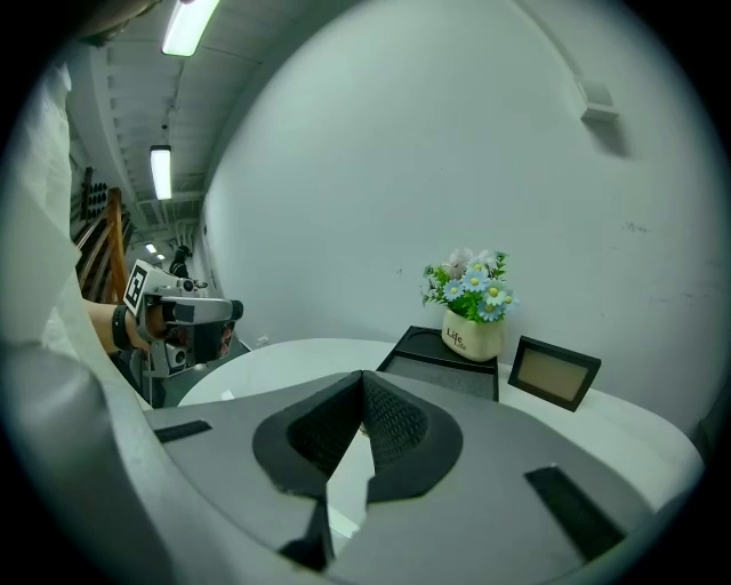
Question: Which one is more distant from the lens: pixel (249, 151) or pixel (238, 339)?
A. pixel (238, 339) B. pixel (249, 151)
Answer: A

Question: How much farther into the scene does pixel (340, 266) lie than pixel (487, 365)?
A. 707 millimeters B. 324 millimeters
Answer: B

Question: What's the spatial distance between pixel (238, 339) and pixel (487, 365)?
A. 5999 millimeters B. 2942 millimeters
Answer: B

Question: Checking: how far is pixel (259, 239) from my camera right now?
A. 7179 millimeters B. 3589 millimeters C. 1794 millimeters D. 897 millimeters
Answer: D

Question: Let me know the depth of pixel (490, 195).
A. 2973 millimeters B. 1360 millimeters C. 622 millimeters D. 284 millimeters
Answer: D

